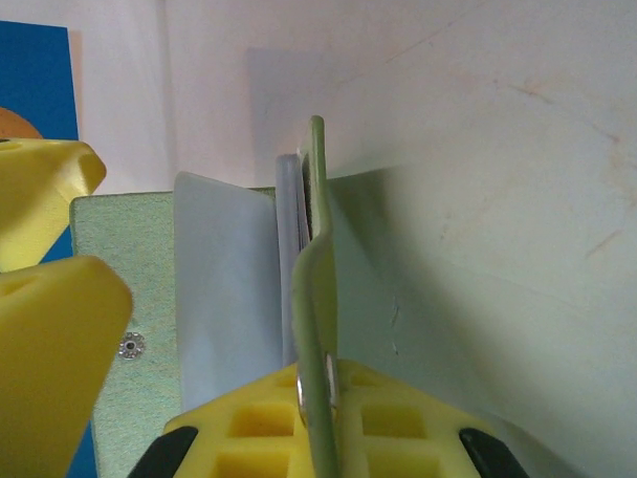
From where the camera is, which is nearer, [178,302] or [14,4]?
[178,302]

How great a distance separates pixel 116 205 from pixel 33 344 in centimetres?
8.2

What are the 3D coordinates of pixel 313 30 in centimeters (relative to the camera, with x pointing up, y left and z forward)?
(7.4, 0.2, 14.5)

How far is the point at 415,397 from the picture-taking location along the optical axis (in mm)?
74

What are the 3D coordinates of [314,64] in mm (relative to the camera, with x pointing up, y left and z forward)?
(62, 1, 147)

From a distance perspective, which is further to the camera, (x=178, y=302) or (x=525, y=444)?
(x=178, y=302)

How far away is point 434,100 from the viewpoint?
0.091m

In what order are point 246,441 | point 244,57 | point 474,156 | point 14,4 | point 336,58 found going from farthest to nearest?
point 14,4 > point 244,57 > point 336,58 > point 474,156 > point 246,441

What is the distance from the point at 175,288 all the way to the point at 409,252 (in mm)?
77

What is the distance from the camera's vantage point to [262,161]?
8.44 inches

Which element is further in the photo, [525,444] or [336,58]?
[336,58]

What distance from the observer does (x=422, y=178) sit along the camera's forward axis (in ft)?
0.319

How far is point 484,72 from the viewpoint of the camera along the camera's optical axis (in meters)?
0.078

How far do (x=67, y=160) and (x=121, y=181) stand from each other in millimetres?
488

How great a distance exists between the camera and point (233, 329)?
12.2 centimetres

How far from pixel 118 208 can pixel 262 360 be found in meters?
0.072

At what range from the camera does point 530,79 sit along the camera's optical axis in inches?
2.71

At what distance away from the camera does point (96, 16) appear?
1.880ft

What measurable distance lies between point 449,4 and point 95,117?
0.615 metres

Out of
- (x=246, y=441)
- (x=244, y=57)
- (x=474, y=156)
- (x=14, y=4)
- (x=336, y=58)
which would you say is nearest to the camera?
(x=246, y=441)

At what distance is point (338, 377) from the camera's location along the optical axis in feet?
0.269

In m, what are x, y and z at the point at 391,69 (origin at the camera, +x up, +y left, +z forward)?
(0.044, -0.019, 0.105)

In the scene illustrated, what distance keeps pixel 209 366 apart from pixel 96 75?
59.5cm
